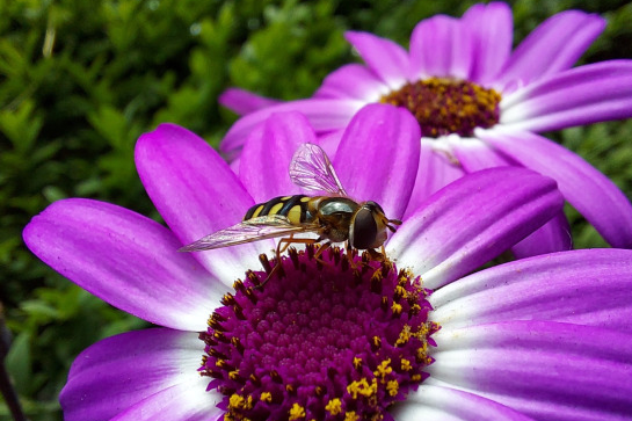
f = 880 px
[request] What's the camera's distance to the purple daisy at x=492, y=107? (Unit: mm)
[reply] Somewhere near 89 mm.
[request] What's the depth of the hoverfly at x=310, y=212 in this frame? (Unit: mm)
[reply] 65 mm from the camera.
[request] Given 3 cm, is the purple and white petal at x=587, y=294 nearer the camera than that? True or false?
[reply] false
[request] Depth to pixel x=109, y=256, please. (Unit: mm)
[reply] Around 63 mm.
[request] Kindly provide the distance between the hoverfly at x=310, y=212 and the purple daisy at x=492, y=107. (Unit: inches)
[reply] Just about 1.2 in.
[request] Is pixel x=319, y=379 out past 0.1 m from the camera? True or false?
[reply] false
